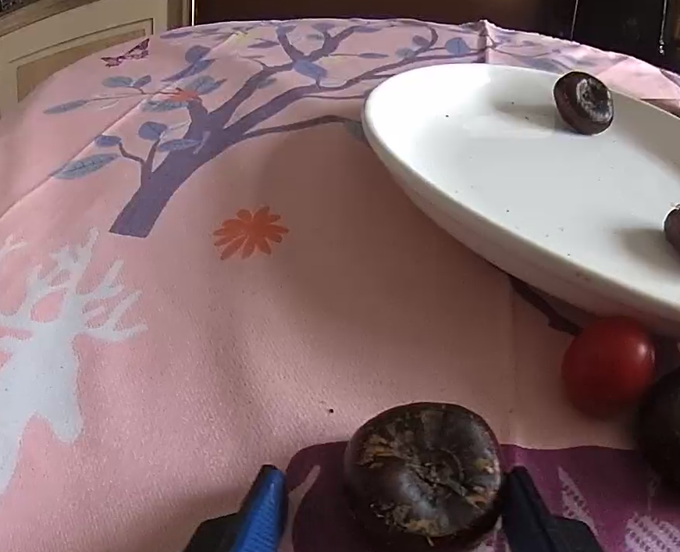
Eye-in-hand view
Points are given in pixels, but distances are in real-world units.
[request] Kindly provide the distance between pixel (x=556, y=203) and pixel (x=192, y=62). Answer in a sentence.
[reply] That's roughly 13.9 inches.
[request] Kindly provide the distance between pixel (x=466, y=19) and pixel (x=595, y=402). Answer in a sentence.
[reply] That's roughly 43.5 inches.
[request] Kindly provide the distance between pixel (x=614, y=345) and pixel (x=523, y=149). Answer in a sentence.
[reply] That's roughly 6.5 inches.
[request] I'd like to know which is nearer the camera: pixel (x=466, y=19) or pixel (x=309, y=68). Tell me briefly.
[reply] Looks like pixel (x=309, y=68).
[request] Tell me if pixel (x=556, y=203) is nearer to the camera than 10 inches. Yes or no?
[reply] Yes.
